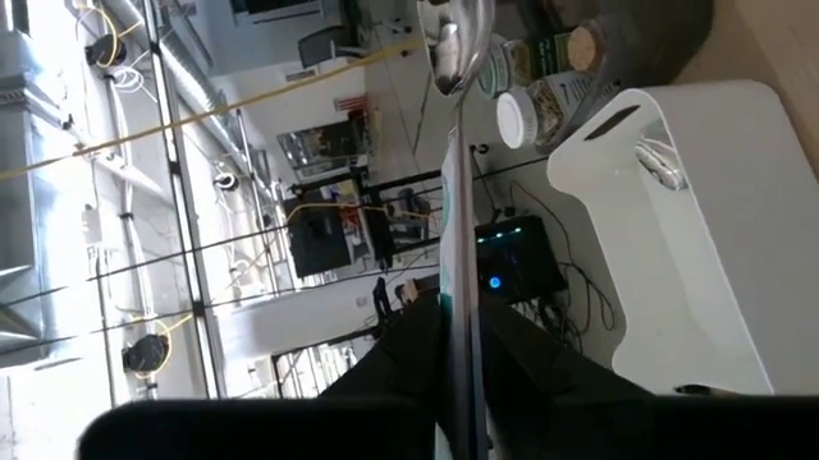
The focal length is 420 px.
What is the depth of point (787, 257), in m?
0.207
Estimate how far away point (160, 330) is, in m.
3.567
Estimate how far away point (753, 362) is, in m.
0.281
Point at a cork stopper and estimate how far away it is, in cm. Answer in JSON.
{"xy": [586, 46], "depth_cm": 28.9}
